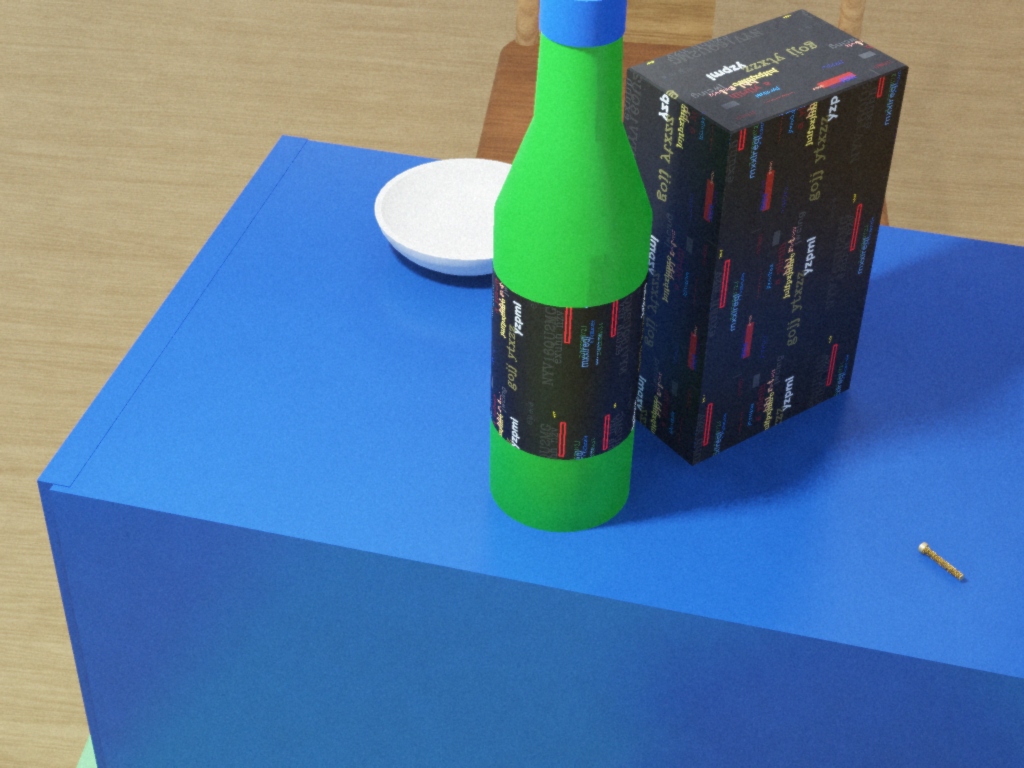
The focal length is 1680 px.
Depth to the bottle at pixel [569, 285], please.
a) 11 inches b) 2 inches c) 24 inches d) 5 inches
c
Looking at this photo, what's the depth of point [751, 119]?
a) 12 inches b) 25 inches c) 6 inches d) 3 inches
b
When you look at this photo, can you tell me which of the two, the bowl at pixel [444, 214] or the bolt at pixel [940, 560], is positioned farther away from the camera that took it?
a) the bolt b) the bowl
b
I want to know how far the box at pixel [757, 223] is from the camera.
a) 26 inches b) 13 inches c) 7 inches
a
